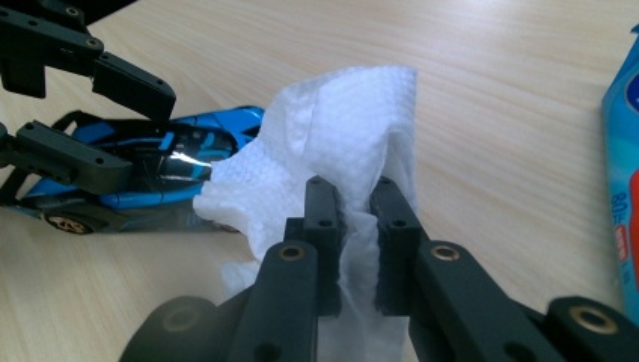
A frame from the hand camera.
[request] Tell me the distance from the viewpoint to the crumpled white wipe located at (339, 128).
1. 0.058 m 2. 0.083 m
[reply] 2
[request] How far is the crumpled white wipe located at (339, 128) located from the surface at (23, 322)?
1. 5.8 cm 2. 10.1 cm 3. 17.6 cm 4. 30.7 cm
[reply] 3
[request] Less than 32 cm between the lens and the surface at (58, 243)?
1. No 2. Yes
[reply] 2
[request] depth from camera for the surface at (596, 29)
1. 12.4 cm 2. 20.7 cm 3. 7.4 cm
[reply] 2
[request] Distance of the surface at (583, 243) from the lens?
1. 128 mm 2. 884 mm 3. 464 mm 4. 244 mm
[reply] 1
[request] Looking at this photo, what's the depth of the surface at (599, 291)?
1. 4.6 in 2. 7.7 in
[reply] 1
